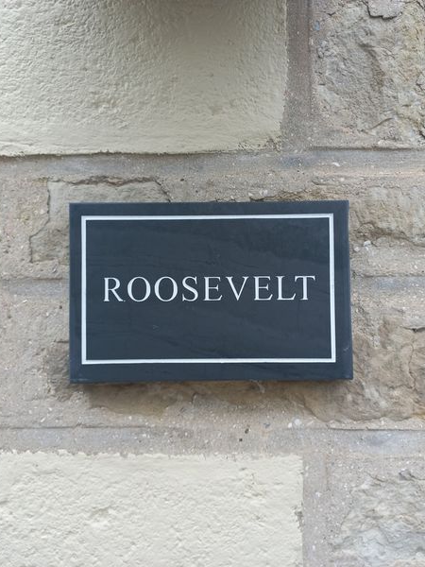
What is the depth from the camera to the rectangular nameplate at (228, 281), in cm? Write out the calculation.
Edge pixels: (70, 293), (350, 290)
Physical span across the view ≈ 29.4 cm
Apparent span = √((350 − 70)² + (293 − 290)²) = 280 px
Focal length ≈ 550 px
Distance from the camera = focal length × physical span / apparent span = 550 × 29.4 / 280 = 57.8 cm
